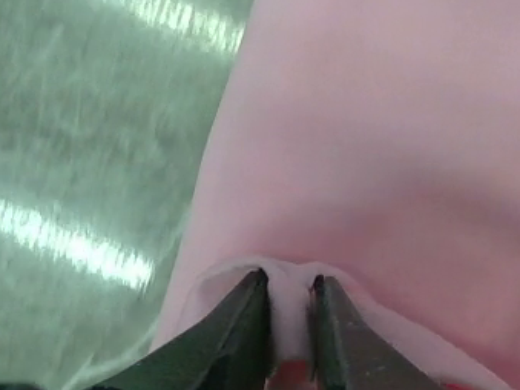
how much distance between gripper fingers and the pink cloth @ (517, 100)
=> Around 9.2 cm.
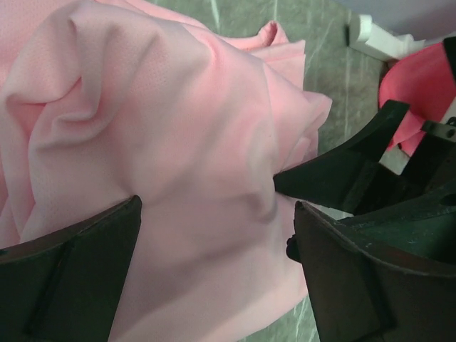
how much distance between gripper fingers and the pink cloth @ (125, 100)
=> Around 6.9 cm.
